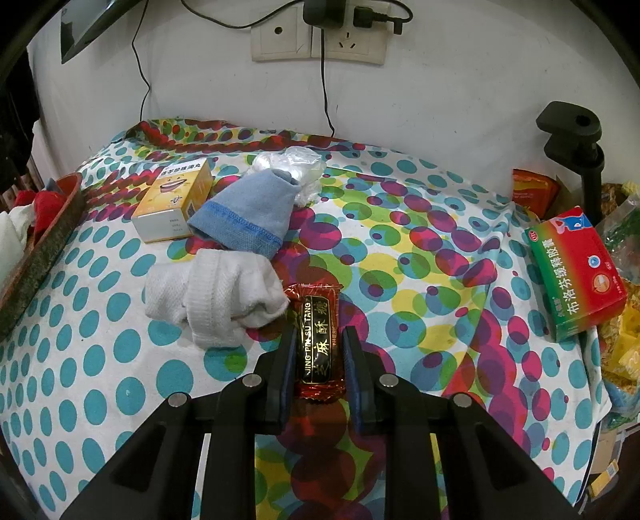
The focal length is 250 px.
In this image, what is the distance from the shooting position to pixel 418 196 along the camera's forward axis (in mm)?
219

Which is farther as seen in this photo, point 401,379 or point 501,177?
point 501,177

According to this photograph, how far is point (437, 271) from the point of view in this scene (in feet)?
0.524

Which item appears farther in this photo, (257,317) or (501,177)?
(501,177)

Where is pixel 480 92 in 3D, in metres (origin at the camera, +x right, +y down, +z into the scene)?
(0.175, -0.196, 0.171)

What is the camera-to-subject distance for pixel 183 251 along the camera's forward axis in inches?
6.57

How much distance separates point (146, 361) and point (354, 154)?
26.9 centimetres

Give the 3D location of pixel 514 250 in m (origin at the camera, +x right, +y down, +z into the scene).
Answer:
(0.185, -0.021, 0.179)

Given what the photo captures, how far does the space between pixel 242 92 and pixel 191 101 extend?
108 mm

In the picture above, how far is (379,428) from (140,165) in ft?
1.266

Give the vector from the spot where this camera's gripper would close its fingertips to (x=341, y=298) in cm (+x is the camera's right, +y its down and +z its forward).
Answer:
(1.2, -2.1, 1.6)

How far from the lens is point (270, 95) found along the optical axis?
0.264m

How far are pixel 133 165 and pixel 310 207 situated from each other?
286mm

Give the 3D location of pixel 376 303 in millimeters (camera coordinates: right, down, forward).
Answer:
(34, 19, 144)

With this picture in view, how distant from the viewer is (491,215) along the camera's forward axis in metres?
0.209

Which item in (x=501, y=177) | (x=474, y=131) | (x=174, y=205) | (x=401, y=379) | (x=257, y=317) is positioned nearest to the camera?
(x=401, y=379)

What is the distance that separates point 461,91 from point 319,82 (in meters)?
0.167

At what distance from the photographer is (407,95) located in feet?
0.695

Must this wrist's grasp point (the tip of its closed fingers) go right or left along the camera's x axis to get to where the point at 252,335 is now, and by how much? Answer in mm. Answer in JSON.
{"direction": "left", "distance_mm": 38}

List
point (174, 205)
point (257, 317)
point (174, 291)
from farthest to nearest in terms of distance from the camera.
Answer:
point (174, 205), point (257, 317), point (174, 291)

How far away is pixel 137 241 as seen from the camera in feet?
0.570

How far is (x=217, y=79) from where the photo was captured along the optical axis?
10.14 inches

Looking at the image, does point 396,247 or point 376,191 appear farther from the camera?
point 376,191

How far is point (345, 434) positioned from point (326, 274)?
95mm

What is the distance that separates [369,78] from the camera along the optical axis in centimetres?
21.2

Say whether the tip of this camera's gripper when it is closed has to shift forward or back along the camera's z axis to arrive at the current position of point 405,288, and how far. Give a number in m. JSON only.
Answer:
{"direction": "forward", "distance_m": 0.021}

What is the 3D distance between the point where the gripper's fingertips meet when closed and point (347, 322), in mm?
18
